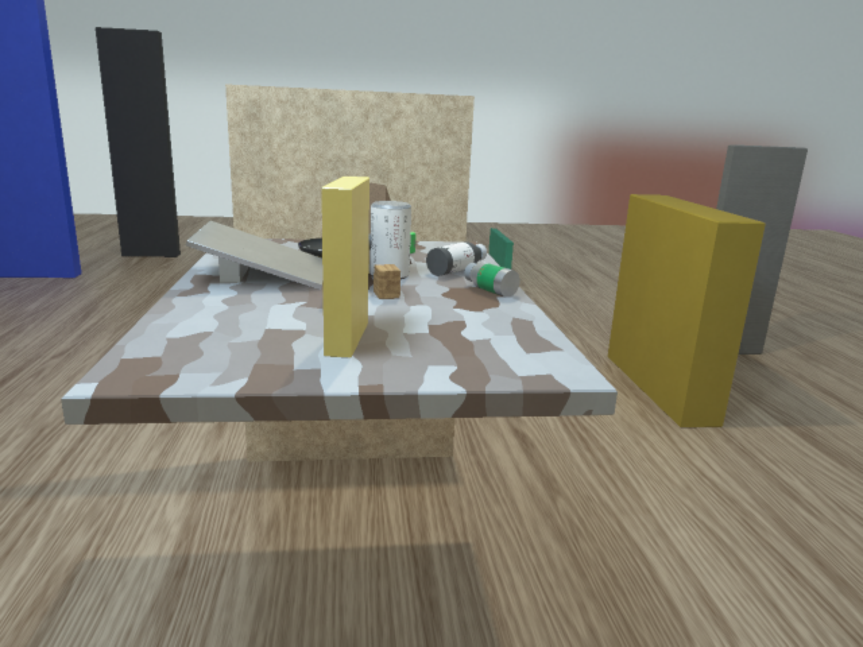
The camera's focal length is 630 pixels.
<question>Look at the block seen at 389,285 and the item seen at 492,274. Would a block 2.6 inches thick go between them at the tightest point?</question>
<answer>yep</answer>
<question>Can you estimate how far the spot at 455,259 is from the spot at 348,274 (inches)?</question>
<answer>16.5 inches</answer>
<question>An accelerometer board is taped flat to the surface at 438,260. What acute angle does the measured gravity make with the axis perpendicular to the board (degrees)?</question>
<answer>89 deg</answer>
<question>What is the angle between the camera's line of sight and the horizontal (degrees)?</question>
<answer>19 deg</answer>
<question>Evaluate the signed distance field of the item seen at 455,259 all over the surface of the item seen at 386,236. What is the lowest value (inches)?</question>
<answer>1.3 inches</answer>
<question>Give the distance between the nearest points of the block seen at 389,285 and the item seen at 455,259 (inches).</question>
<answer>5.0 inches</answer>
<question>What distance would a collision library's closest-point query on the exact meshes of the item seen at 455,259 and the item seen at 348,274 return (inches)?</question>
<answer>10.9 inches</answer>
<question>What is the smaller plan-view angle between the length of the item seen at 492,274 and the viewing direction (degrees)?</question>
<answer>40 deg</answer>
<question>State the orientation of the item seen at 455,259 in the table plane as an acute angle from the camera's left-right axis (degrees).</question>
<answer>49 deg</answer>
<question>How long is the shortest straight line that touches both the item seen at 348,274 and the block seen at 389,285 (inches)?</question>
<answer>4.5 inches</answer>
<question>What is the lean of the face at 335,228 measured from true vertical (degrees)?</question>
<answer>0 deg</answer>
